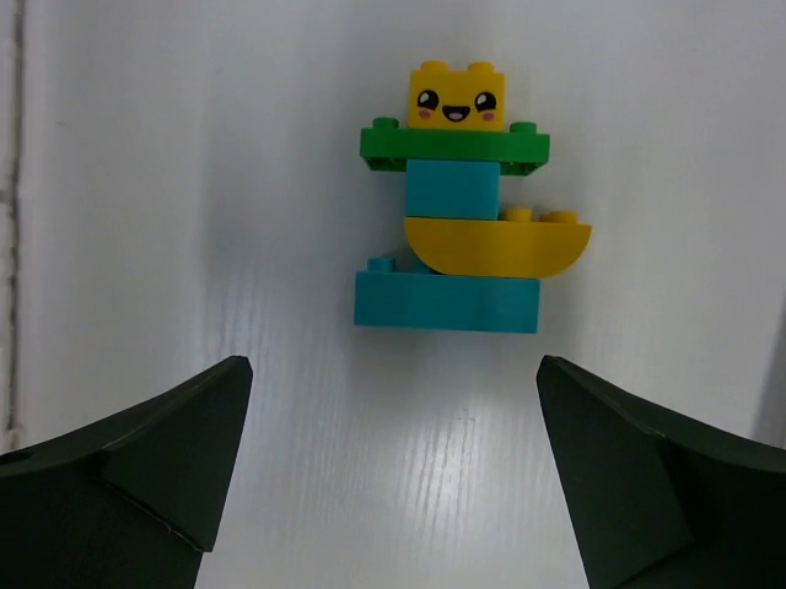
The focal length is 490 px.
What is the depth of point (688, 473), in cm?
7.3
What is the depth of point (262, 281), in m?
0.197
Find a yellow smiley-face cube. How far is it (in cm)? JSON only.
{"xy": [448, 98], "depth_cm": 15.9}
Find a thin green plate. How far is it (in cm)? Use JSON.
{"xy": [520, 150], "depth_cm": 16.0}
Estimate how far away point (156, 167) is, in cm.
19.4
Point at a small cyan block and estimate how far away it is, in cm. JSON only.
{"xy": [446, 189], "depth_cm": 16.2}
